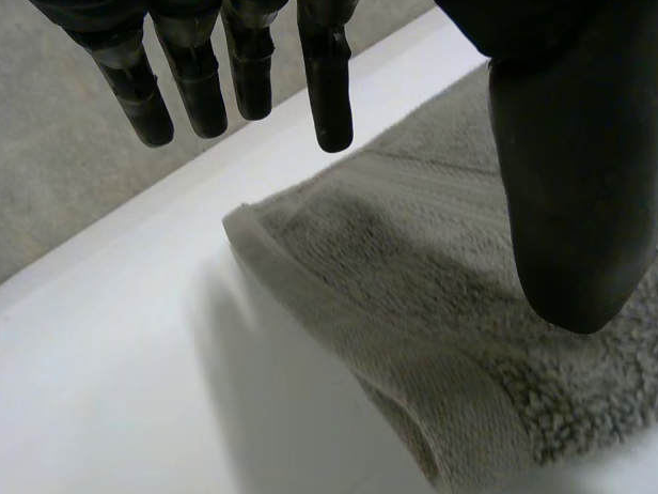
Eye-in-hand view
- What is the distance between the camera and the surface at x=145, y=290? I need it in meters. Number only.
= 0.287
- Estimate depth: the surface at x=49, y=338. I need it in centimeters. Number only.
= 29.4
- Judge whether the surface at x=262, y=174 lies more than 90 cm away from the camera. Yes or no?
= No.
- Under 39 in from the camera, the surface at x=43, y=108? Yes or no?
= Yes.
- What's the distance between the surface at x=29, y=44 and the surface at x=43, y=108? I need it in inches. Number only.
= 2.7
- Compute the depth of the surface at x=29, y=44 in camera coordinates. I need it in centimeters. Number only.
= 47.2
